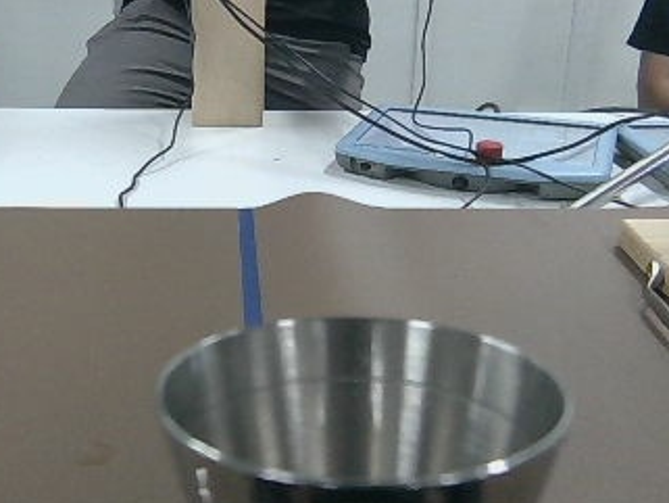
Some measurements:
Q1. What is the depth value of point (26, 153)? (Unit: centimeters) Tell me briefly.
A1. Somewhere near 112.0 centimetres.

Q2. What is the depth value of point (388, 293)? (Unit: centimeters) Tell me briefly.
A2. Somewhere near 55.2 centimetres.

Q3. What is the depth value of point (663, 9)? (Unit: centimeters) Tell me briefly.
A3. Somewhere near 181.4 centimetres.

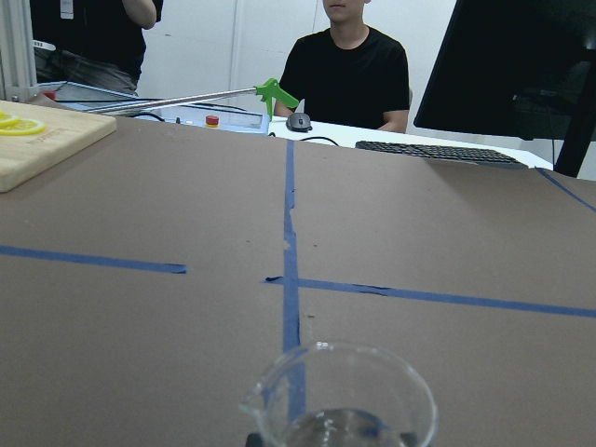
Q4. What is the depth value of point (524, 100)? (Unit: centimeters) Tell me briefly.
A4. Somewhere near 76.0 centimetres.

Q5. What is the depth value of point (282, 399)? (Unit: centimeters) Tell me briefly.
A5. Somewhere near 20.4 centimetres.

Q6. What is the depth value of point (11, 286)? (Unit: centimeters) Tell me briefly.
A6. Somewhere near 25.2 centimetres.

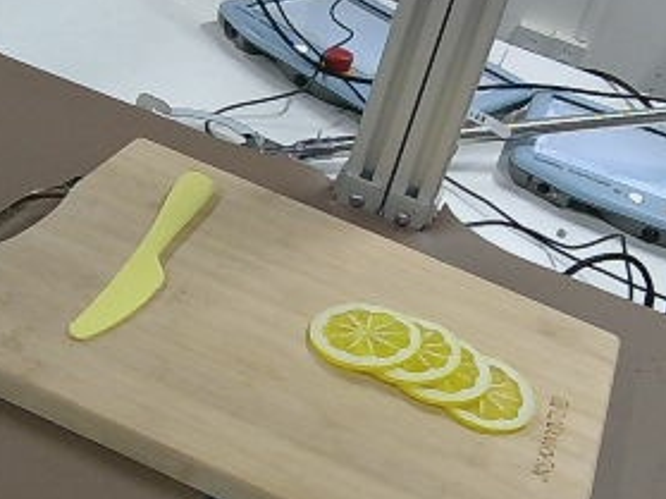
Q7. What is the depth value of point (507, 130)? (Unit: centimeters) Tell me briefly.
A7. Somewhere near 105.5 centimetres.

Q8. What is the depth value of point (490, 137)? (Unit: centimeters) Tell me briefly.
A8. Somewhere near 105.3 centimetres.

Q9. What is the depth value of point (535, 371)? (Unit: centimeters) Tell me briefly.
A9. Somewhere near 61.2 centimetres.

